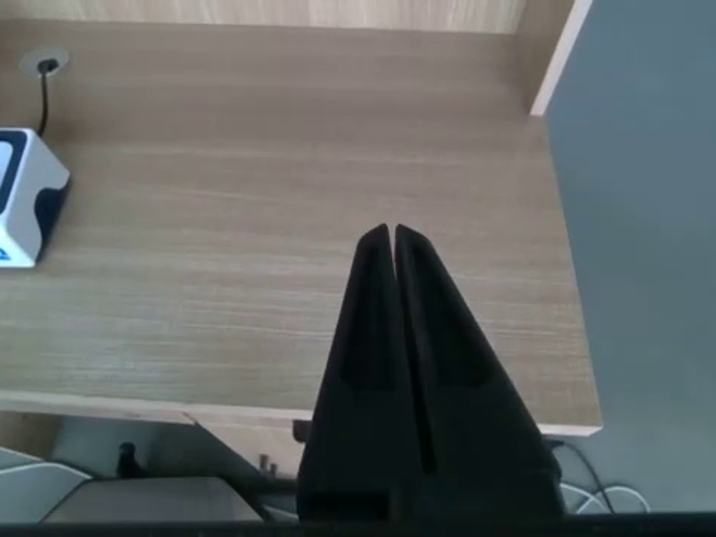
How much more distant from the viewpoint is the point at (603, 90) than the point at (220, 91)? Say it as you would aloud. forty inches
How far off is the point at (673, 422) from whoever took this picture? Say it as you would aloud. forty-three inches
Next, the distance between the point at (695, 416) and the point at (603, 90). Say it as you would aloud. forty inches
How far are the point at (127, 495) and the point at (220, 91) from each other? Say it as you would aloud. thirty-four inches
